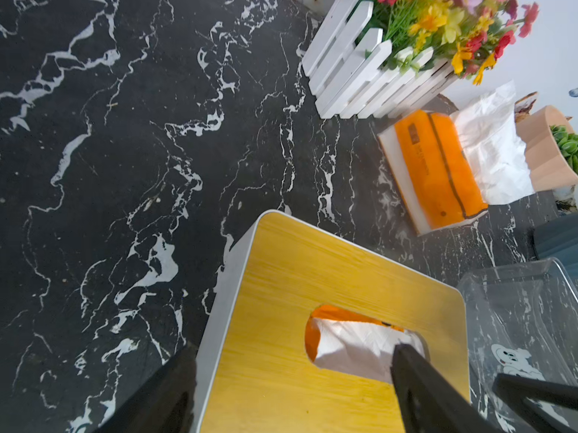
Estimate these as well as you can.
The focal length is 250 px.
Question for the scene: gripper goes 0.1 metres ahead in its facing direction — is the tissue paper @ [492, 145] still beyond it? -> Yep
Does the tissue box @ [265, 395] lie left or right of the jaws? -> Left
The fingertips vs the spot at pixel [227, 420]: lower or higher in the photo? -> Higher
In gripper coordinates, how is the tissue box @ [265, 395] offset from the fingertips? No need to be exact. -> 2 centimetres left, 5 centimetres down and 2 centimetres forward
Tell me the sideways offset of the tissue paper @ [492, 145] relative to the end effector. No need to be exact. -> 25 centimetres right
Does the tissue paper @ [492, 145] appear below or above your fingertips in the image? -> Above
